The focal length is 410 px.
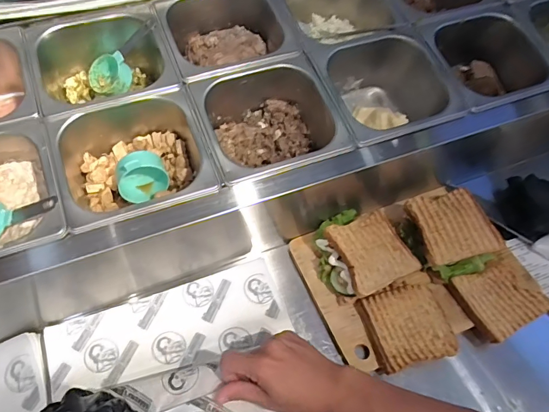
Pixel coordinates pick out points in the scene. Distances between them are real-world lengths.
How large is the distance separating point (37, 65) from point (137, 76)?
0.15 m

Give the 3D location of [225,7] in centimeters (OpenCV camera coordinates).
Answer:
(-7.7, -30.8, 63.8)

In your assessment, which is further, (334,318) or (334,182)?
(334,182)

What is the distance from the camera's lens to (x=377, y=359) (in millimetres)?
518

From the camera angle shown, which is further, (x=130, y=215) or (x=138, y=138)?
(x=138, y=138)

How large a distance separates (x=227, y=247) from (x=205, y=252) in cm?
3.6

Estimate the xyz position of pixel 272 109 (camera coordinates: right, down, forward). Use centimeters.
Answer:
(-0.3, -14.0, 60.4)

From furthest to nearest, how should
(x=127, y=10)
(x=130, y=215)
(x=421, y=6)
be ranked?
(x=421, y=6), (x=127, y=10), (x=130, y=215)

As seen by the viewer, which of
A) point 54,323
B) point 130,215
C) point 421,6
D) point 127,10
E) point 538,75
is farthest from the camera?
point 421,6

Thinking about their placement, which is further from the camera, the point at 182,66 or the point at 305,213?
the point at 305,213

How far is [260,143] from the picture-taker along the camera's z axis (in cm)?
59.8

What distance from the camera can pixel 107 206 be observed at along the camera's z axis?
1.661ft

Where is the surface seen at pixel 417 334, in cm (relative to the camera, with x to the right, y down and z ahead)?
(17.9, 16.1, 53.8)

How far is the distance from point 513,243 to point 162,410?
54.3 centimetres

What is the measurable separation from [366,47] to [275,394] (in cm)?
51.6

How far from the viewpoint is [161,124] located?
561mm

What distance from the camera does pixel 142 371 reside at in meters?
0.49

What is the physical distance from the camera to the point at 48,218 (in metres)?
0.42

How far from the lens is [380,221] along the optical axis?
1.903 feet

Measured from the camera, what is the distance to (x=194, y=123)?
500mm

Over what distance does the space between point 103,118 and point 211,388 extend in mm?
356

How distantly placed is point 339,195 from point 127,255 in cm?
31.8

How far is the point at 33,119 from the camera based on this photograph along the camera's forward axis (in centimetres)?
46.9
